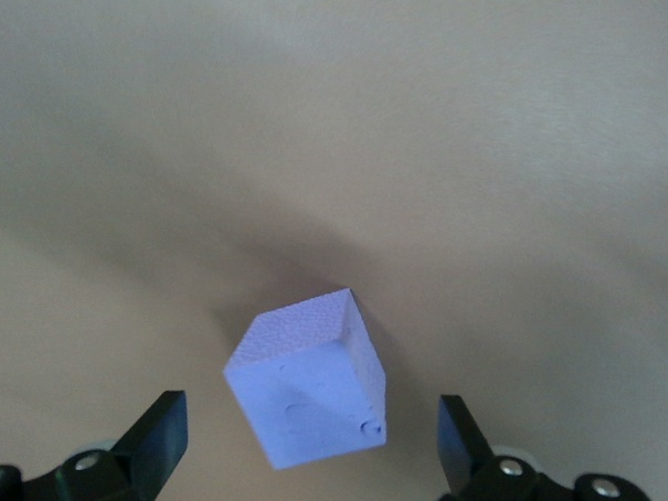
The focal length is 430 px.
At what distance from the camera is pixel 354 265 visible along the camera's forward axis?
0.233 meters

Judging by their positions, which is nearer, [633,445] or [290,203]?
[290,203]

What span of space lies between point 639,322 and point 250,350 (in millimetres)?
207

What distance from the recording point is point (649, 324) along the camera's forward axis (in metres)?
0.227

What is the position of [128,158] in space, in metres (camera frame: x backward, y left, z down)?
(-0.227, 0.108, -0.049)

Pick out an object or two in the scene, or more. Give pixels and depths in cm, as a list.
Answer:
- purple block [309, 386]: 19.2 cm

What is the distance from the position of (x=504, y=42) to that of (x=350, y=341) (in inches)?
6.02

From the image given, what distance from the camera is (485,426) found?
25.8 centimetres

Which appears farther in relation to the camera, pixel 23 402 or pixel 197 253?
pixel 23 402

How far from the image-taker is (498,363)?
24.3 centimetres

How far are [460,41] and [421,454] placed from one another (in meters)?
0.237

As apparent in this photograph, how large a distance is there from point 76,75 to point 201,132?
6.8 cm

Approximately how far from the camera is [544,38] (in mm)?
189

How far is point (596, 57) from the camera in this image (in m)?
0.189

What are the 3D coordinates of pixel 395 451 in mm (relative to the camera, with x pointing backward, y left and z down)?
(-270, -40, 129)

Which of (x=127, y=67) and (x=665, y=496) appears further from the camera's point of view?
(x=665, y=496)

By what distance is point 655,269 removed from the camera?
21.7cm

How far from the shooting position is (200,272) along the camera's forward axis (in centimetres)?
24.4
